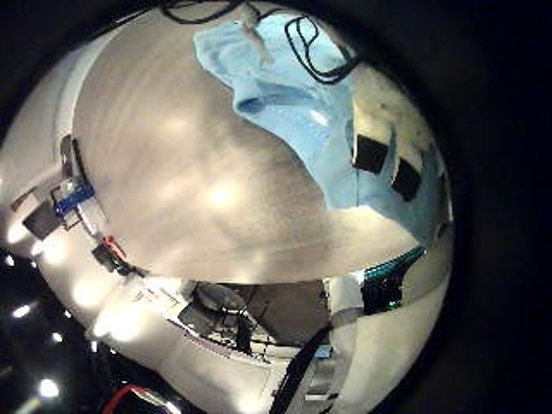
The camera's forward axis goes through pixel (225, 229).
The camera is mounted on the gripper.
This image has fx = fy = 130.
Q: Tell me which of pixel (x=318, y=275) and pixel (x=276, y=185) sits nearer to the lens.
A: The closer one is pixel (x=276, y=185).
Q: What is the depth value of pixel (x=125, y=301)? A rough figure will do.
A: Approximately 314 cm.
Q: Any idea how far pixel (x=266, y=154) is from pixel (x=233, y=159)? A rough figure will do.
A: approx 5 cm
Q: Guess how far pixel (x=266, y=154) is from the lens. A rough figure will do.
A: Roughly 15 cm from the viewpoint.
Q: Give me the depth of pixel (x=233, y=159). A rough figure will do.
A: Pixel (x=233, y=159) sits about 18 cm away.
